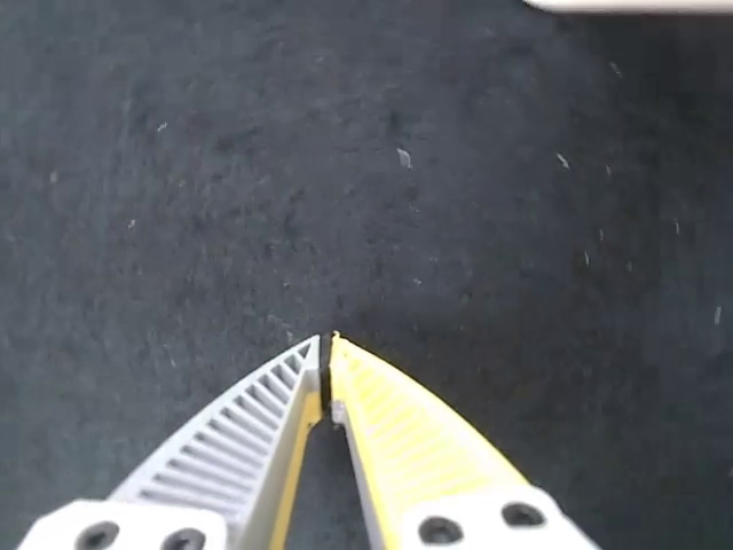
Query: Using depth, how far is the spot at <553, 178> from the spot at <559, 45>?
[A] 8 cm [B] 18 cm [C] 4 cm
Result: C
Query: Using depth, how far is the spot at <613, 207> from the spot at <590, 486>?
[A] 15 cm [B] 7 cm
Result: B
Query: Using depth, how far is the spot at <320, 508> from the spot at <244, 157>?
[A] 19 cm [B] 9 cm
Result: B
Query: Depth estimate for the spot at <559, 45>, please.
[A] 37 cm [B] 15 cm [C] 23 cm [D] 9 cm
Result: B
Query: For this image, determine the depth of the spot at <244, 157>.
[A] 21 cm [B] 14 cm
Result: B
